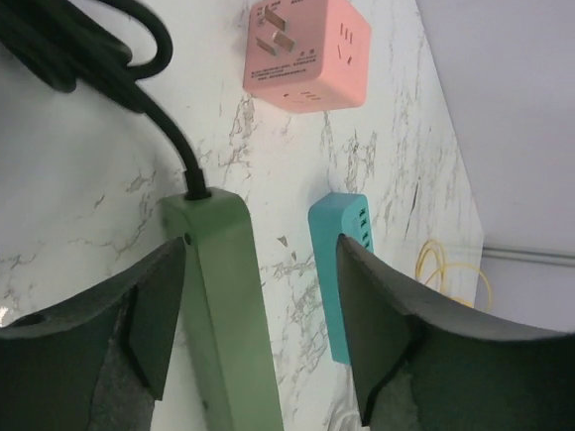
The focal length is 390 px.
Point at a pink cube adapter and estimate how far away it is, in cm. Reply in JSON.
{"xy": [307, 47], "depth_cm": 22.2}
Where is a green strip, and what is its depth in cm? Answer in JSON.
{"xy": [228, 296], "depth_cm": 16.7}
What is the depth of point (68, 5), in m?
0.152
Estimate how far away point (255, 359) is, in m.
0.182
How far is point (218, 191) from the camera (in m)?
0.185
